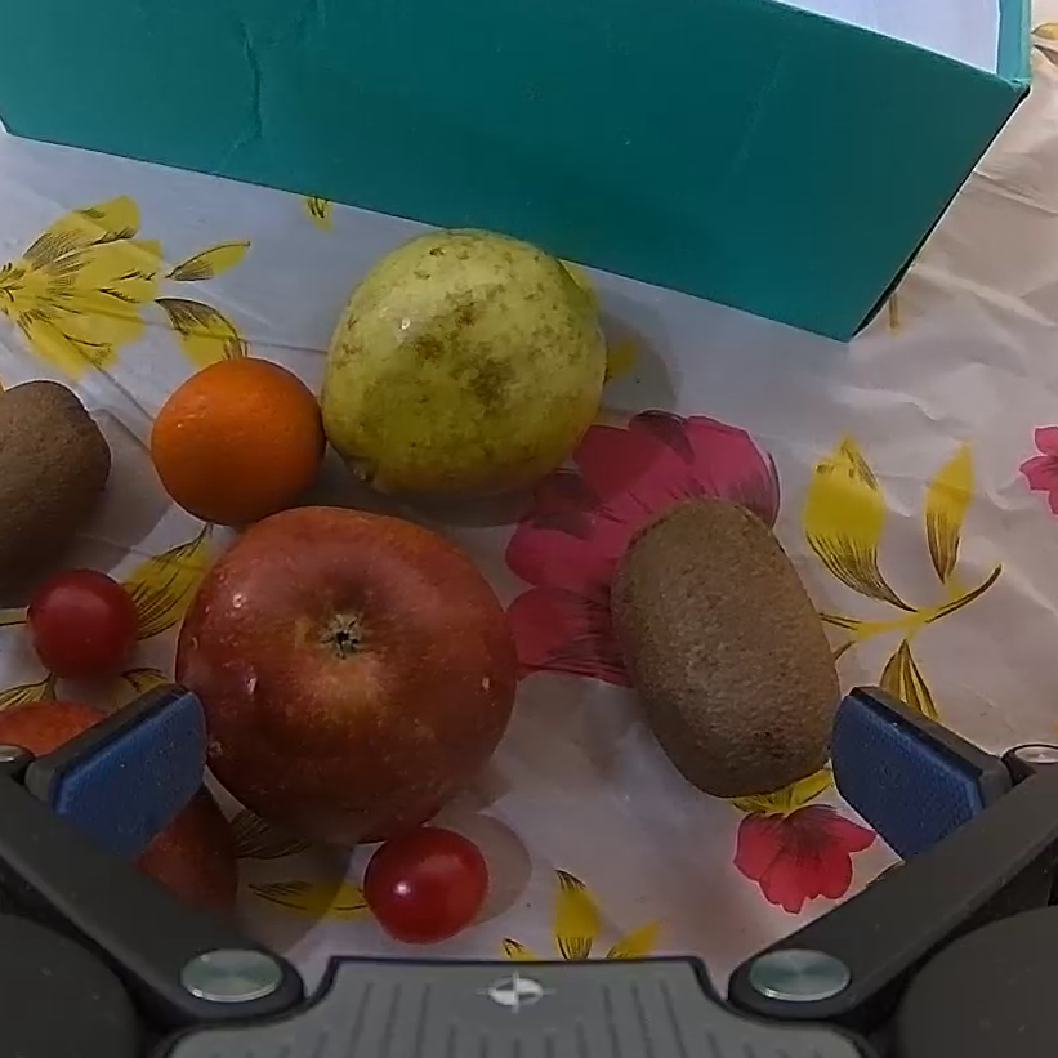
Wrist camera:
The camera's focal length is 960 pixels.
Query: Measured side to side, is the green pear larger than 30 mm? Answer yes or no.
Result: Yes.
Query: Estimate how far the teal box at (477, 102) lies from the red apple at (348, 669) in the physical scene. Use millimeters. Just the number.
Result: 134
